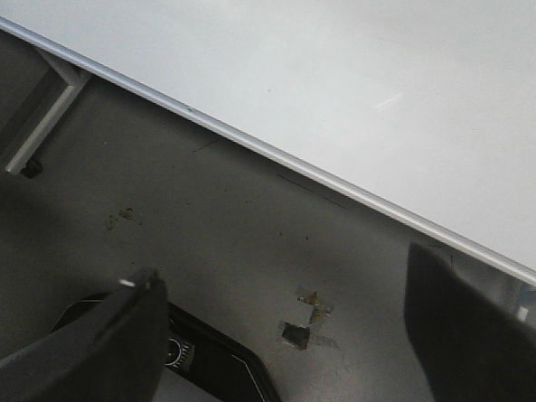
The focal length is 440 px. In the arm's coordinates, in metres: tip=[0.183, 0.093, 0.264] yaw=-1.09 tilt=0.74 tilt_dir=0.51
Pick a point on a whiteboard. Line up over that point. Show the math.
Whiteboard: pixel (355, 50)
Where the gripper would land: (303, 346)
Error right in the image ≈ 0.055 m
Error up in the image ≈ 0.226 m
Image right, in the arm's axes = (cos(yaw), sin(yaw)) = (cos(-1.09), sin(-1.09)) = (0.462, -0.887)
Image up, in the arm's axes = (-sin(yaw), cos(yaw)) = (0.887, 0.462)
Move = error right * image right + error up * image up = 0.055 * (0.462, -0.887) + 0.226 * (0.887, 0.462) = (0.226, 0.056) m
Target = tip + move = (0.183, 0.093) + (0.226, 0.056) = (0.409, 0.149) m
Length of the move = sqrt(0.226^2 + 0.056^2) = 0.233 m
Lined up to begin with (within 0.02 m)? 0.233 >= 0.02, so no
